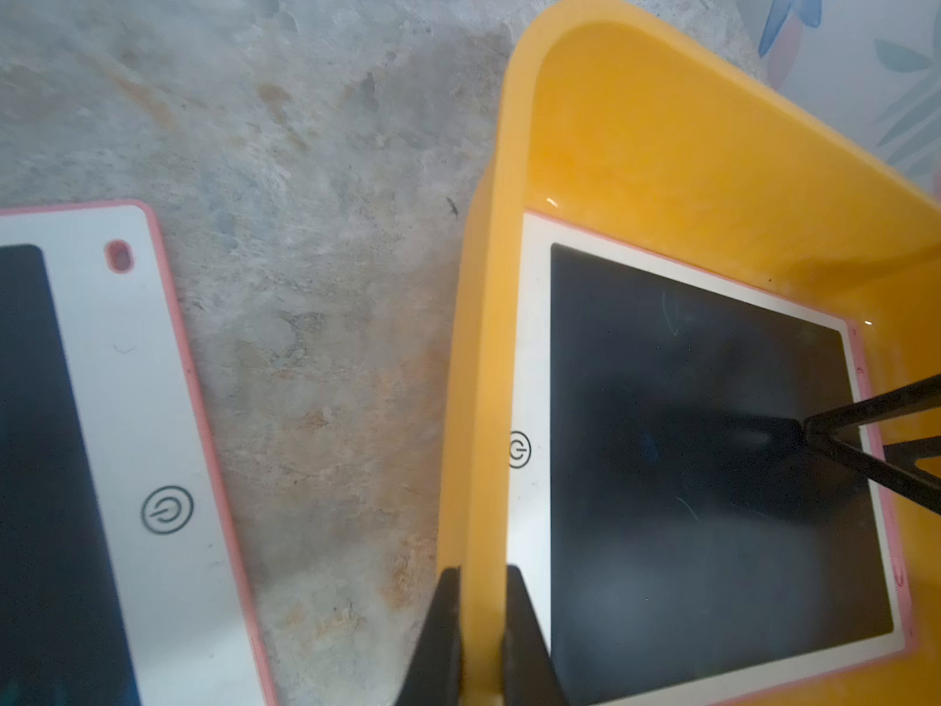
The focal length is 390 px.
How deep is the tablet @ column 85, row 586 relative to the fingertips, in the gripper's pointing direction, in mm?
Roughly 8 mm
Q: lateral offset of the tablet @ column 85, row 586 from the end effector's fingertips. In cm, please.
Left 10.8 cm
